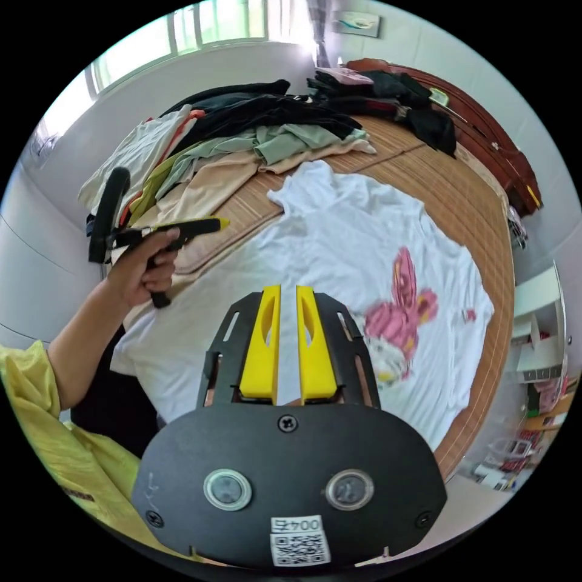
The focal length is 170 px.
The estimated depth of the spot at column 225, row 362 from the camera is 6.8 cm.
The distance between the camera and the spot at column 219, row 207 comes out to 33.0 cm.
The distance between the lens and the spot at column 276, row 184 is 35.5 cm.
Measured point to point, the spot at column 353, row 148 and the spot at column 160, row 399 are 79.3 cm apart.
